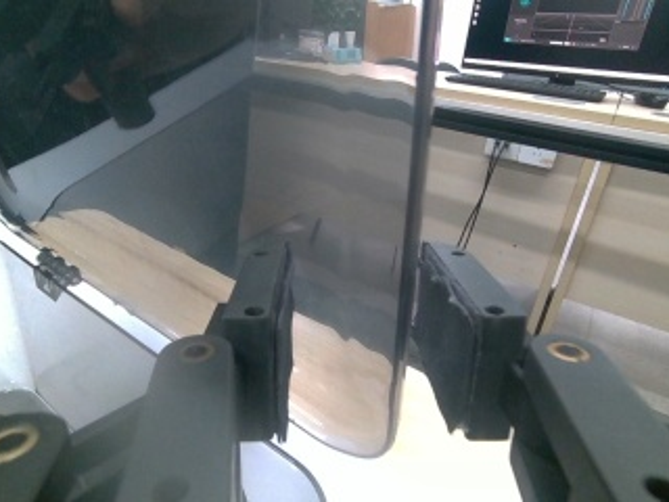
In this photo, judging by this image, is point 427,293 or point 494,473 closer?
point 427,293

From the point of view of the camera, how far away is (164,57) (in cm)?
12.6

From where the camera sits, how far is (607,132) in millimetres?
792

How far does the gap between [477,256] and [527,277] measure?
0.147m

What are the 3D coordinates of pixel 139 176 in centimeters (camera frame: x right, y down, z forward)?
(-7.1, -2.7, 16.1)

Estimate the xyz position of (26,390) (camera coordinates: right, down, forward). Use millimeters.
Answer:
(-180, 81, 257)

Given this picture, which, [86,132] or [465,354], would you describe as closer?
[465,354]

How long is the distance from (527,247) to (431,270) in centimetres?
128.0

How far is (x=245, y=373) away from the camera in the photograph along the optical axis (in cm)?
7.5

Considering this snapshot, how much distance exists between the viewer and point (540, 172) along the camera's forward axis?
1171mm

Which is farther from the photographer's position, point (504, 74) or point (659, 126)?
point (504, 74)

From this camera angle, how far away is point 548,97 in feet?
4.003

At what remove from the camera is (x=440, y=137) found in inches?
50.22

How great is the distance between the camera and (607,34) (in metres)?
1.287

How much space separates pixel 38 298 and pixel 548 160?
3.866 feet

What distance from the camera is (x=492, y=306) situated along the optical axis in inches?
3.04

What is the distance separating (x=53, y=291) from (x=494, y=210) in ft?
3.993
